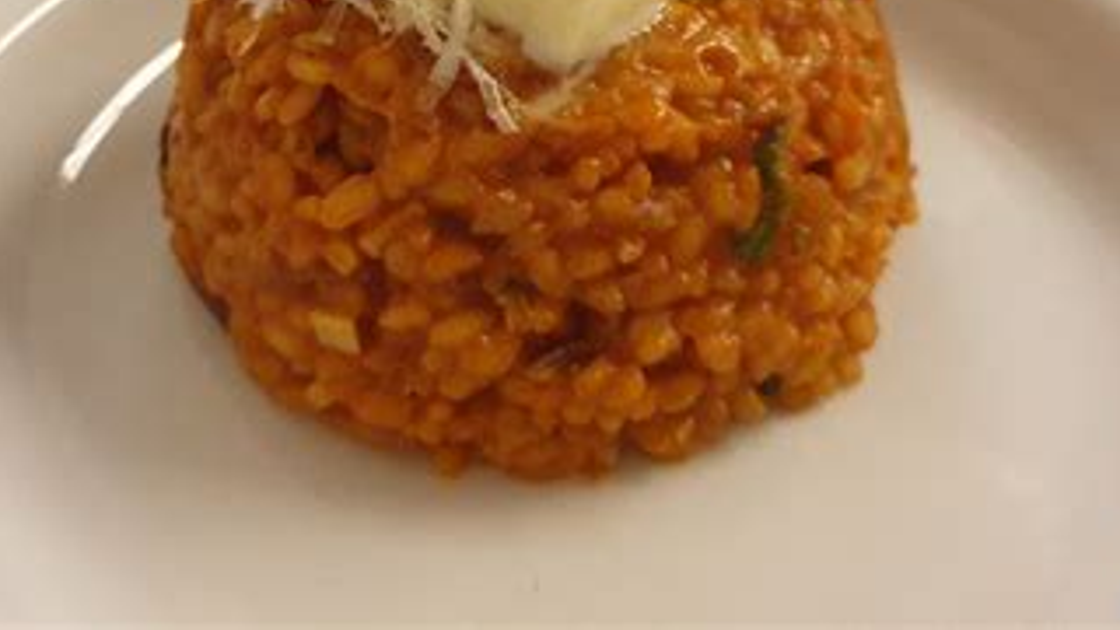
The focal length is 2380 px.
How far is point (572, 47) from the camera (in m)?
0.330
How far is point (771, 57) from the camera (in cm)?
34.8
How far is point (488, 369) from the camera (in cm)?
33.6
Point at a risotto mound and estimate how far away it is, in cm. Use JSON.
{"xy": [547, 218], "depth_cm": 33.2}
